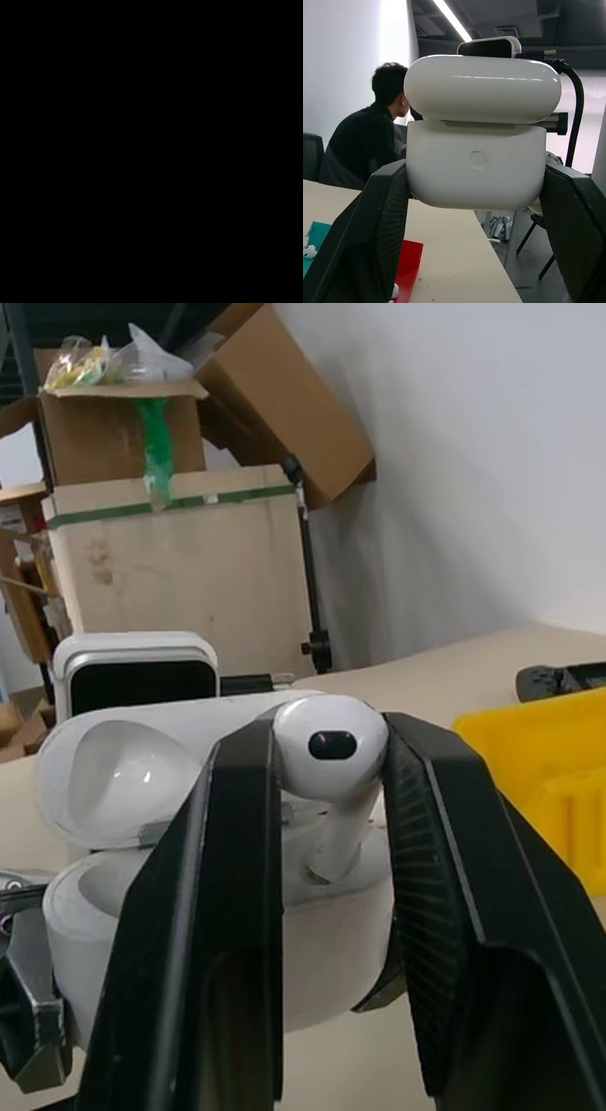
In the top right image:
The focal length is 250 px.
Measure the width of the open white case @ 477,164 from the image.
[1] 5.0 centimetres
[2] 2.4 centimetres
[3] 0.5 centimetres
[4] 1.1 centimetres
[1]
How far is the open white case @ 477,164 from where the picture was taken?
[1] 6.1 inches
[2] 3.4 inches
[2]
